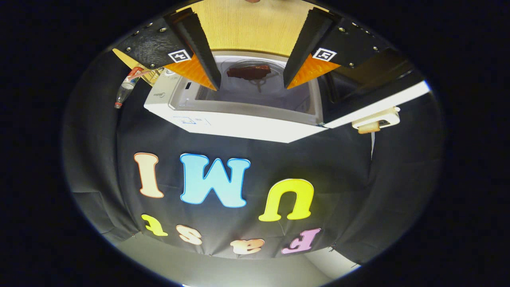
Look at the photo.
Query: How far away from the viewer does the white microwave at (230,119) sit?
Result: 25.6 cm
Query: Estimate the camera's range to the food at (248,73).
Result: 35.0 cm
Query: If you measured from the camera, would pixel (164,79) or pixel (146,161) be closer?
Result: pixel (164,79)
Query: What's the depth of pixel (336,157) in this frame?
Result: 63.3 cm
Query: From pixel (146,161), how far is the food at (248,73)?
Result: 67.4 cm
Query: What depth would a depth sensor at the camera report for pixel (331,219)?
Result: 59.2 cm
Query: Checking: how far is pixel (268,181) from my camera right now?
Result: 63.3 cm
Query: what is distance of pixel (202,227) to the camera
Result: 56.5 cm
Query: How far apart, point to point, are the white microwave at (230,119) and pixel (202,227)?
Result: 77.2 cm
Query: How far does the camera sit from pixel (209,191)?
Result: 58.9 cm
